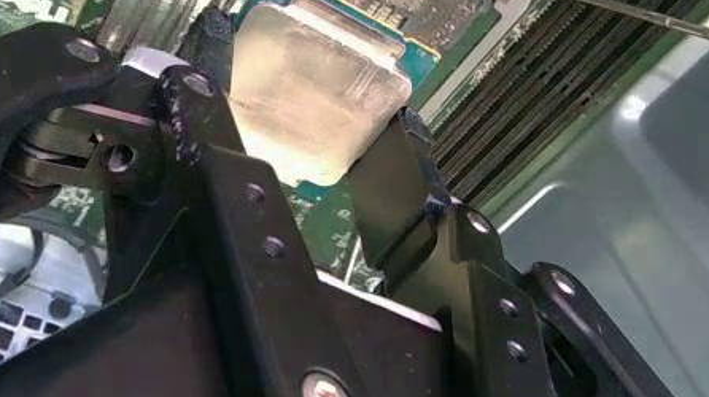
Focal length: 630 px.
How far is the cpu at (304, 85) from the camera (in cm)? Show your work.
Real span: about 4.1 cm
Endpoints: (232, 45), (382, 129)
Apparent span = sqrt((382 - 232)^2 + (129 - 45)^2) = 172 px
Distance from the camera = focal length * real span / apparent span = 630 * 4.1 / 172 = 15.0 cm
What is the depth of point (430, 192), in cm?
12.7
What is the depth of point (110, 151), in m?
0.11
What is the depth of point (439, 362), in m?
0.09
